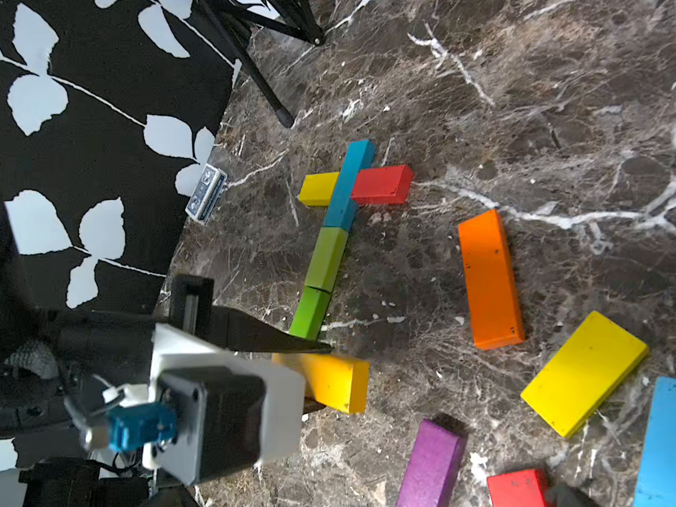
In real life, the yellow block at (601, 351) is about 6 centimetres long.
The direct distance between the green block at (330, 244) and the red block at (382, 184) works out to 7 centimetres.
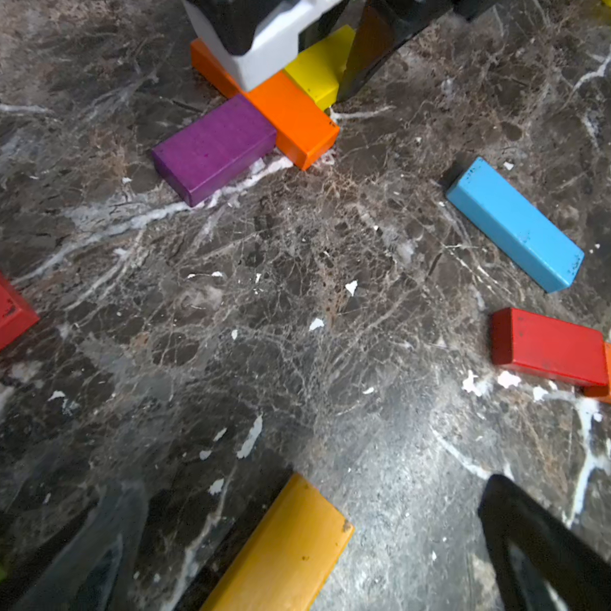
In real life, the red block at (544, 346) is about 6 centimetres long.
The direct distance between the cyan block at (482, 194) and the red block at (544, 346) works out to 9 centimetres.
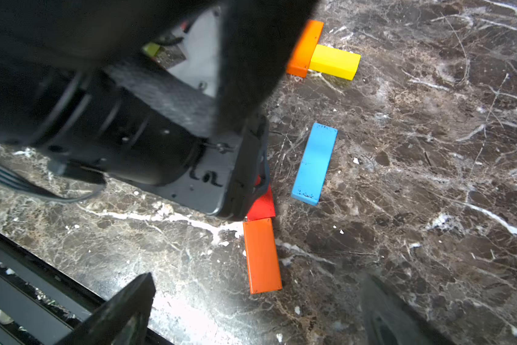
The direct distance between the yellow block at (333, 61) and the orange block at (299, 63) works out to 5 centimetres.
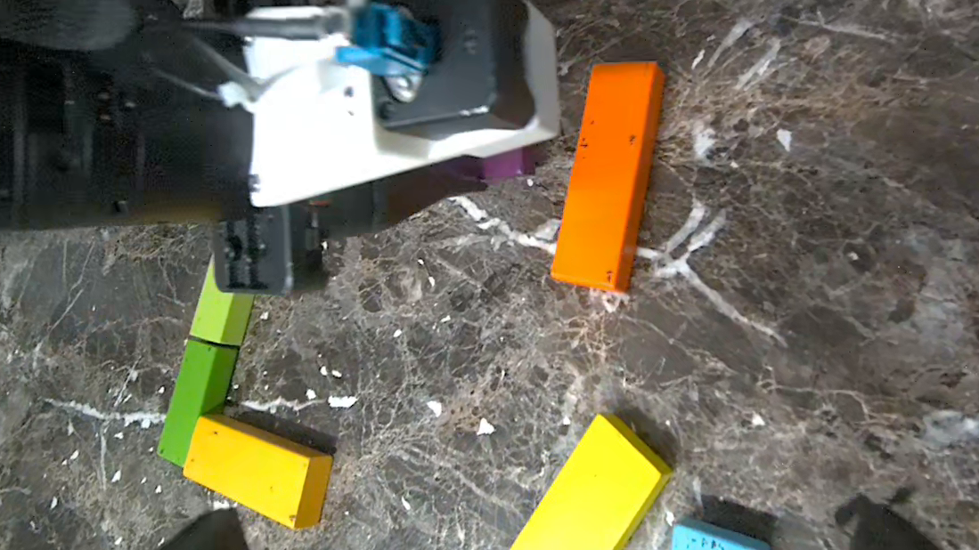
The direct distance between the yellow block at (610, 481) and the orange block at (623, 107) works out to 13 centimetres.
